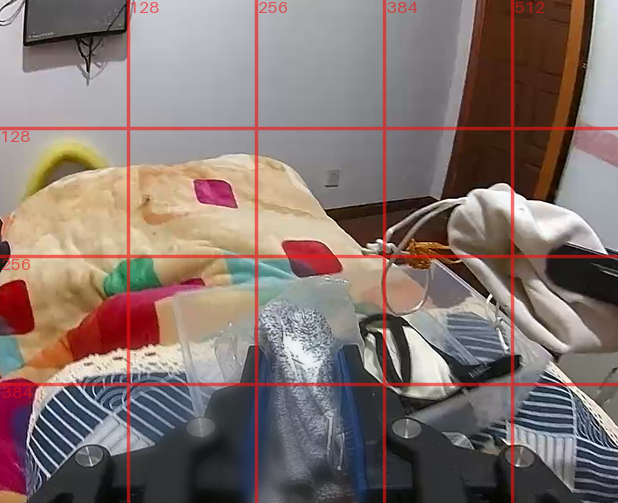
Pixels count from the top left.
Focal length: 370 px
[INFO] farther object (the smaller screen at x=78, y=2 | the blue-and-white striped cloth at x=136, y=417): smaller screen
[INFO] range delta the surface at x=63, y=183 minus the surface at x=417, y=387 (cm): 38.1
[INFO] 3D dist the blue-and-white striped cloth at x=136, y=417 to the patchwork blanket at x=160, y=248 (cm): 37.8
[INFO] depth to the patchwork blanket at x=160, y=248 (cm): 57.6
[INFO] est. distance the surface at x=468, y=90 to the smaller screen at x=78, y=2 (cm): 209.0
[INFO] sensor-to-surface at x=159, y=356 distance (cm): 31.1
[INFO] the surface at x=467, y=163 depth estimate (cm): 212.8
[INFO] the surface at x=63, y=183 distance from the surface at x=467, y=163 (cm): 214.2
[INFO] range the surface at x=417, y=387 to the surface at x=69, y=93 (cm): 144.2
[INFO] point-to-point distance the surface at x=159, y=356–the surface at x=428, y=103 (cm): 219.3
